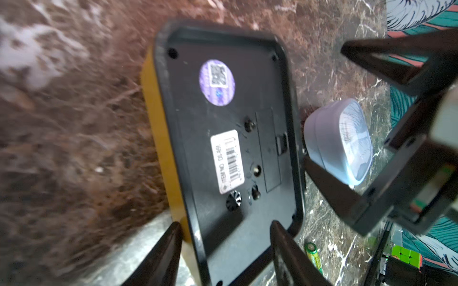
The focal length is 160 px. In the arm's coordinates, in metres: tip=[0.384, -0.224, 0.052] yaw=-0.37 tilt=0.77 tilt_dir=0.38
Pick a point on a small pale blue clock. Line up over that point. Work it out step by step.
Small pale blue clock: pixel (340, 140)
Where the gripper would land: (224, 229)
Error right in the picture ≈ 0.146 m
Error up in the picture ≈ 0.050 m
Picture right, in the arm's axes = (cos(yaw), sin(yaw)) = (cos(-0.37), sin(-0.37)) = (0.932, -0.362)
Picture up, in the arm's axes = (-sin(yaw), cos(yaw)) = (0.362, 0.932)
Move = error right × picture right + error up × picture up = 0.146 × (0.932, -0.362) + 0.050 × (0.362, 0.932) = (0.154, -0.006) m
New position = tip + move = (0.384, -0.224) + (0.154, -0.006) = (0.538, -0.230) m
Distance to move = √(0.154² + (-0.006)²) = 0.154 m
Already lined up (within 0.02 m)? 0.154 ≥ 0.02, so no
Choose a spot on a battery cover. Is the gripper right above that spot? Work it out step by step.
Battery cover: pixel (271, 153)
Where the gripper would land: (224, 229)
Error right in the picture ≈ 0.040 m
Error up in the picture ≈ 0.041 m
Picture right, in the arm's axes = (cos(yaw), sin(yaw)) = (cos(-0.37), sin(-0.37)) = (0.932, -0.362)
Picture up, in the arm's axes = (-sin(yaw), cos(yaw)) = (0.362, 0.932)
Move = error right × picture right + error up × picture up = 0.040 × (0.932, -0.362) + 0.041 × (0.362, 0.932) = (0.052, 0.024) m
New position = tip + move = (0.384, -0.224) + (0.052, 0.024) = (0.436, -0.200) m
Distance to move = √(0.052² + 0.024²) = 0.057 m
Lined up (within 0.02 m)? 0.057 ≥ 0.02, so no
